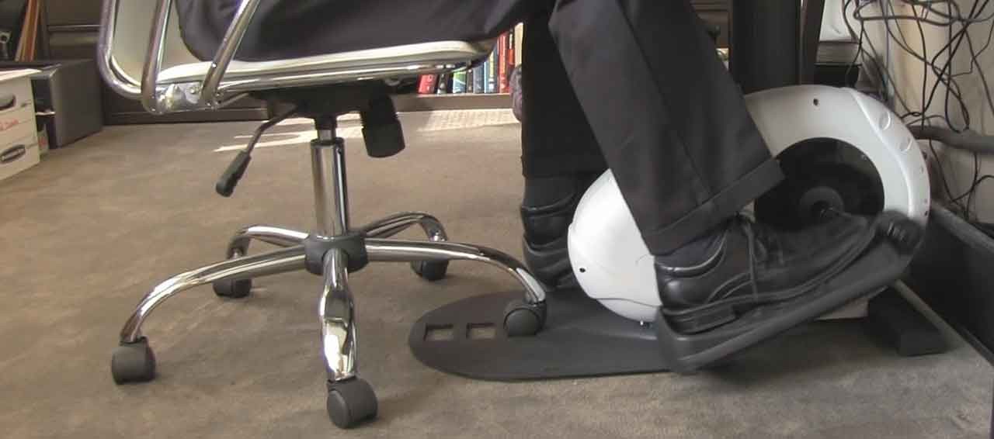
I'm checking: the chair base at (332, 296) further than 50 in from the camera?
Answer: yes
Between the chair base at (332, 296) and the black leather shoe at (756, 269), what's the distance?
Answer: 56.9 cm
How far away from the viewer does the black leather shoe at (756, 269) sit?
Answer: 190.4 cm
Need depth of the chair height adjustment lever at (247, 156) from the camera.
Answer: 220.3 cm
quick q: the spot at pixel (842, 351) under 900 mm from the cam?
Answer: no
